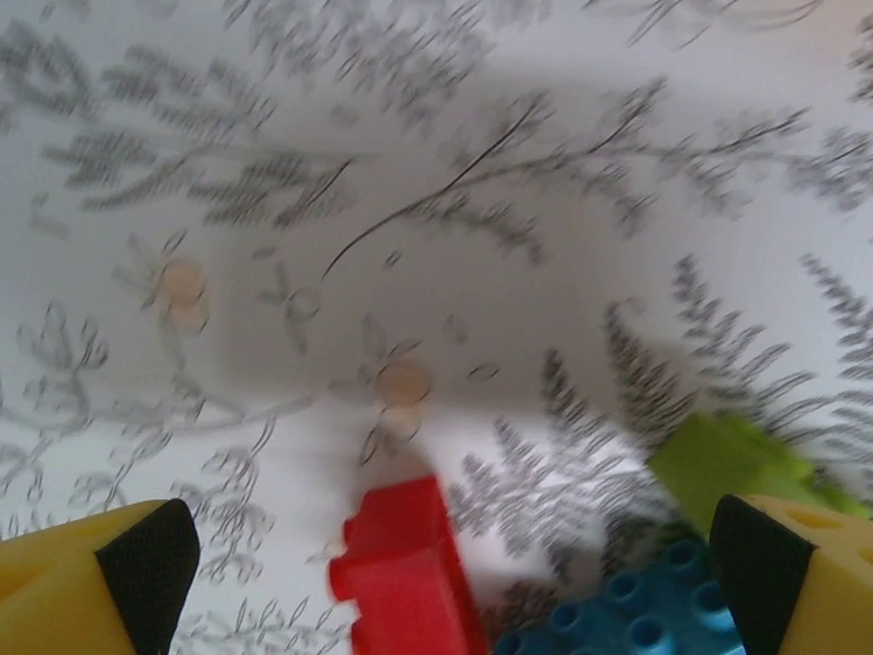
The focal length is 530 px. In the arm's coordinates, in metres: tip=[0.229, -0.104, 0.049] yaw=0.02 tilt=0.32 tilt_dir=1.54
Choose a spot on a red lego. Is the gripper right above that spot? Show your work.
Red lego: at (409, 580)
Going straight down, the gripper lands at: (447, 447)
Error right in the image ≈ -0.008 m
Error up in the image ≈ -0.016 m
Image right, in the arm's axes = (cos(yaw), sin(yaw)) = (cos(0.02), sin(0.02)) = (1.000, 0.020)
Image up, in the arm's axes = (-sin(yaw), cos(yaw)) = (-0.020, 1.000)
Move = error right × image right + error up × image up = -0.008 × (1.000, 0.020) + (-0.016) × (-0.020, 1.000) = (-0.008, -0.016) m
Target = tip + move = (0.229, -0.104) + (-0.008, -0.016) = (0.221, -0.120) m
Length of the move = √((-0.008)² + (-0.016)²) = 0.018 m
Lined up (within 0.02 m)? 0.018 < 0.02, so yes
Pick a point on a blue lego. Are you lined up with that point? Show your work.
Blue lego: at (628, 616)
Going straight down, the gripper lands at: (447, 447)
Error right in the image ≈ 0.041 m
Error up in the image ≈ -0.037 m
Image right, in the arm's axes = (cos(yaw), sin(yaw)) = (cos(0.02), sin(0.02)) = (1.000, 0.020)
Image up, in the arm's axes = (-sin(yaw), cos(yaw)) = (-0.020, 1.000)
Move = error right × image right + error up × image up = 0.041 × (1.000, 0.020) + (-0.037) × (-0.020, 1.000) = (0.042, -0.036) m
Target = tip + move = (0.229, -0.104) + (0.042, -0.036) = (0.271, -0.140) m
Length of the move = √(0.042² + (-0.036)²) = 0.055 m
Lined up (within 0.02 m)? 0.055 ≥ 0.02, so no
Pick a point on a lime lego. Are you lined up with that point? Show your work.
Lime lego: at (729, 464)
Going straight down, the gripper lands at: (447, 447)
Error right in the image ≈ 0.058 m
Error up in the image ≈ 0.003 m
Image right, in the arm's axes = (cos(yaw), sin(yaw)) = (cos(0.02), sin(0.02)) = (1.000, 0.020)
Image up, in the arm's axes = (-sin(yaw), cos(yaw)) = (-0.020, 1.000)
Move = error right × image right + error up × image up = 0.058 × (1.000, 0.020) + 0.003 × (-0.020, 1.000) = (0.058, 0.004) m
Target = tip + move = (0.229, -0.104) + (0.058, 0.004) = (0.287, -0.100) m
Length of the move = √(0.058² + 0.004²) = 0.058 m
Lined up (within 0.02 m)? 0.058 ≥ 0.02, so no
